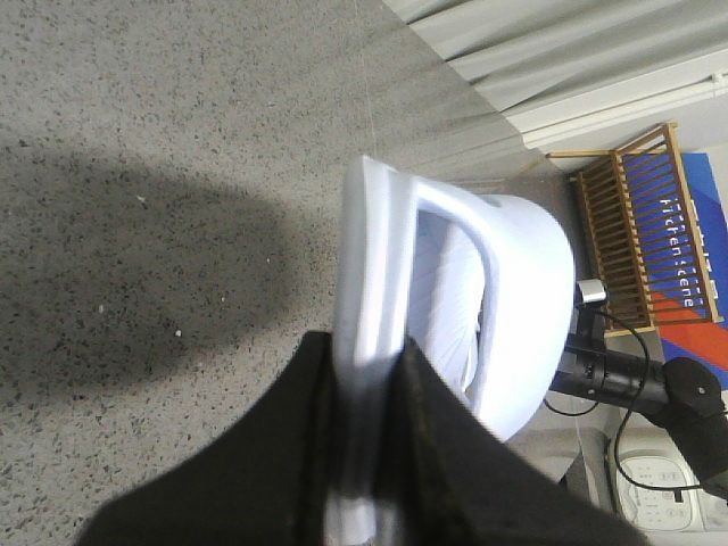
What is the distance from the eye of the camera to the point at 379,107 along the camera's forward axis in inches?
22.90

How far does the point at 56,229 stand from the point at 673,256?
139.3 centimetres

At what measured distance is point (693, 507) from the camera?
3.769 feet

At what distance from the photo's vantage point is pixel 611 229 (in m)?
1.471

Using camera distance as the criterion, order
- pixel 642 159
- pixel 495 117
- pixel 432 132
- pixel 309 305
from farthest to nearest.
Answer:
pixel 642 159
pixel 495 117
pixel 432 132
pixel 309 305

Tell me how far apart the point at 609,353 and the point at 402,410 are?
1.827 ft

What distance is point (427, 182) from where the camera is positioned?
14.1cm

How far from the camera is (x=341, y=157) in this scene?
49.1 cm

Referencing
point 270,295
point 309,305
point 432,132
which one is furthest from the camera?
point 432,132

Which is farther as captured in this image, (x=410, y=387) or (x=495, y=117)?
(x=495, y=117)

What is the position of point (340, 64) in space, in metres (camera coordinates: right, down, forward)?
(-0.023, -0.172, 0.524)

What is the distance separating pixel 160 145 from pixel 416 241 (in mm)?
198

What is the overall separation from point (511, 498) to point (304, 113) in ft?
1.368

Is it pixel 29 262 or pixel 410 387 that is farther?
pixel 29 262

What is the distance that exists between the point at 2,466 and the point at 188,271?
0.127 meters

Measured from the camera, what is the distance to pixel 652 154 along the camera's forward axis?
1358mm

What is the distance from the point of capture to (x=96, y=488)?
243 mm

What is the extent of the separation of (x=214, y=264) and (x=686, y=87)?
1.021 m

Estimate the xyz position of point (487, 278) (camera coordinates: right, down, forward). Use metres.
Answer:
(0.036, 0.009, 0.165)

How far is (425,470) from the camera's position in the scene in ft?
0.234

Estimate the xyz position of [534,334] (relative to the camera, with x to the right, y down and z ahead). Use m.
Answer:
(0.056, 0.029, 0.186)

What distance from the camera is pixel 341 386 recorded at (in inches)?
4.23

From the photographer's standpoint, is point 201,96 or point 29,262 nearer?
point 29,262
